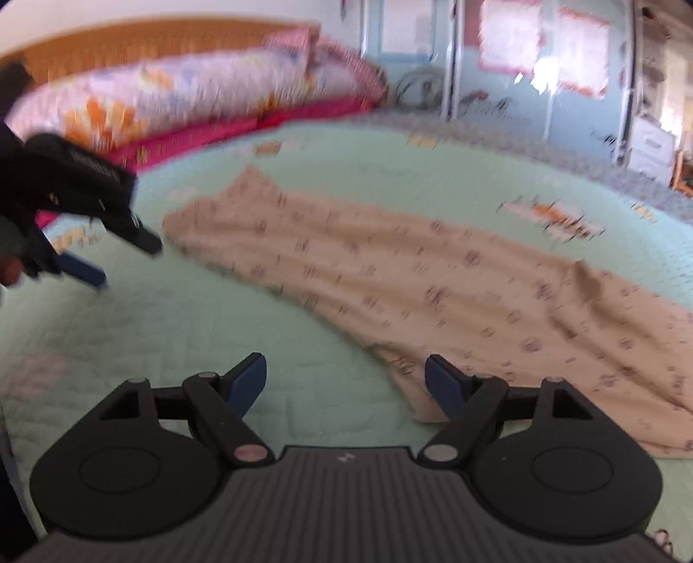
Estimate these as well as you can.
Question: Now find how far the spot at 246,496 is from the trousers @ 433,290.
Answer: 196 mm

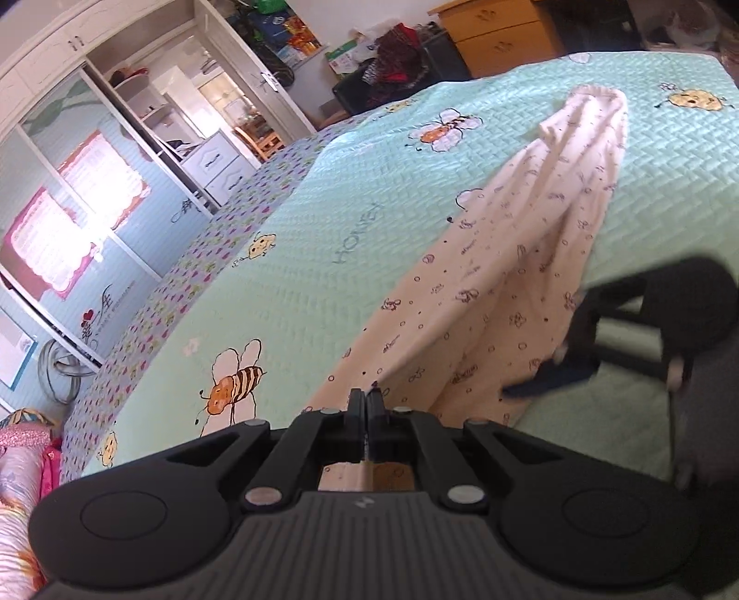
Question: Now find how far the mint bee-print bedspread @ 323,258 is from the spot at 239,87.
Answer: 2883 mm

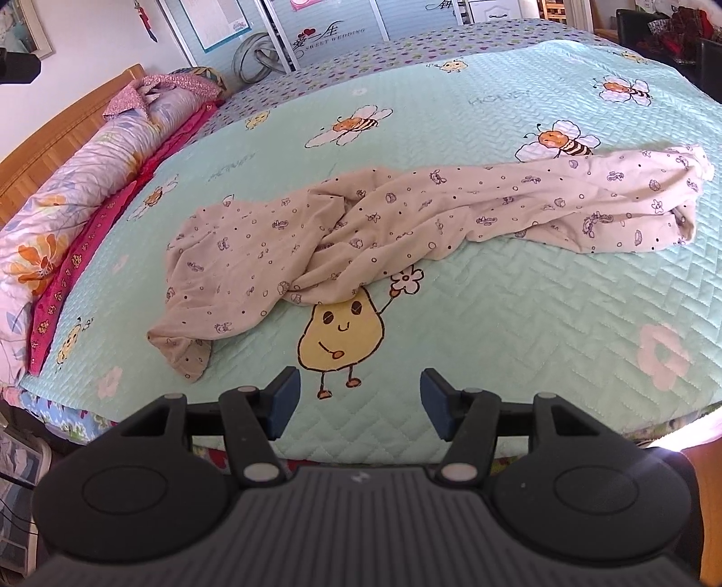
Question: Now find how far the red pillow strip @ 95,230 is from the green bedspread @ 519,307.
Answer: 1021 mm

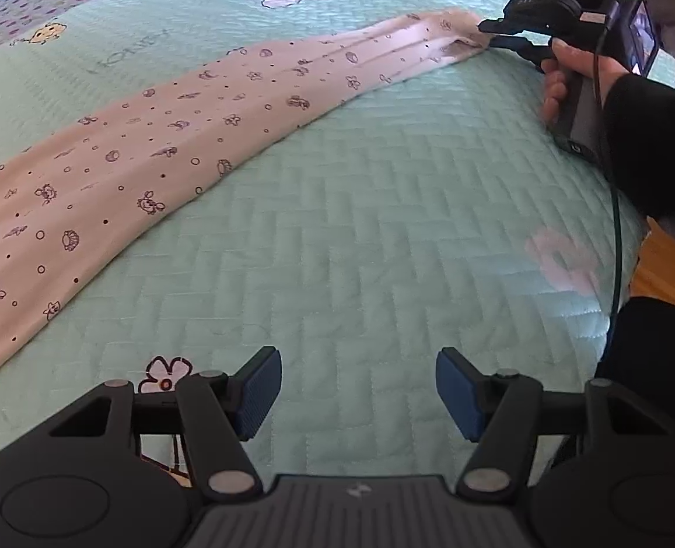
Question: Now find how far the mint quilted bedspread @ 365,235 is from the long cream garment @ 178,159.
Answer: 132 mm

